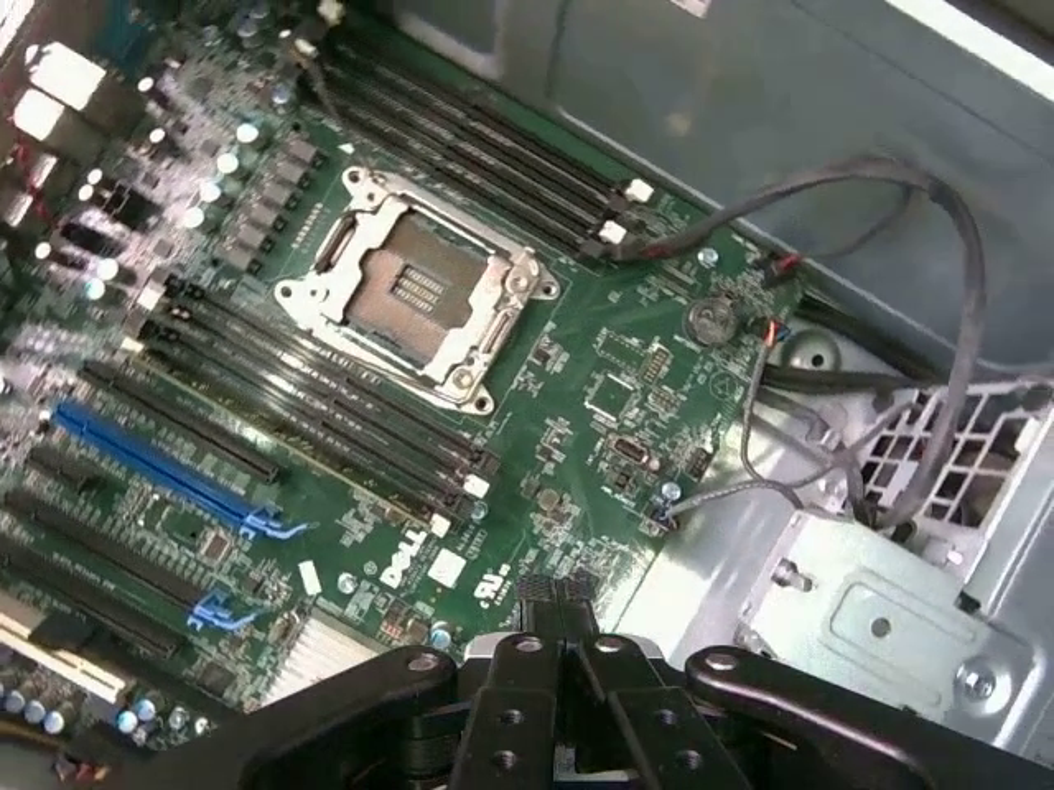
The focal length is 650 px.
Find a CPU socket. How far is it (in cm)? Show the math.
Location: (415, 288)
Edge pixels: (326, 239), (504, 339)
Size in pixels = √((504 - 326)² + (339 - 239)²) = 204 px
True size ≈ 8.5 cm
Distance = focal length × true size / size in pixels = 650 × 8.5 / 204 = 27.1 cm
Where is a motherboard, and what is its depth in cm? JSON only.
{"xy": [338, 382], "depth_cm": 26.8}
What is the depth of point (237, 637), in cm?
26.9
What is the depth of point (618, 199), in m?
0.258
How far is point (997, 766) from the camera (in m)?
0.077
